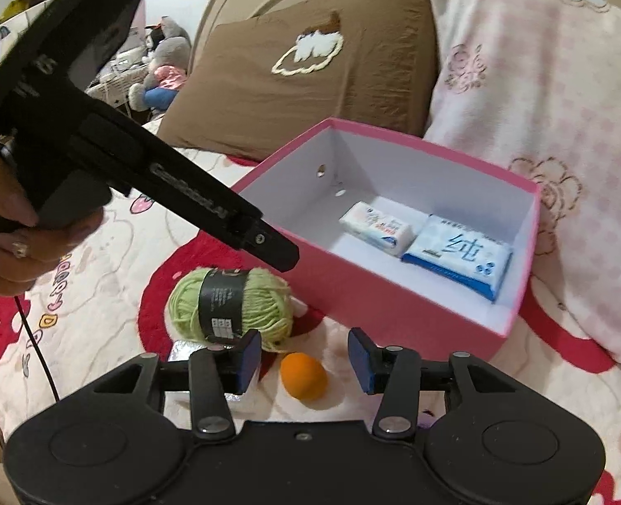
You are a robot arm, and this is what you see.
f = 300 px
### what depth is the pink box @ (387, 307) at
9.1 in

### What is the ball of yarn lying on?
the patterned bedding

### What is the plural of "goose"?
geese

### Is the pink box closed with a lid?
No, it's open.

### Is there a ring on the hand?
Yes, there is.

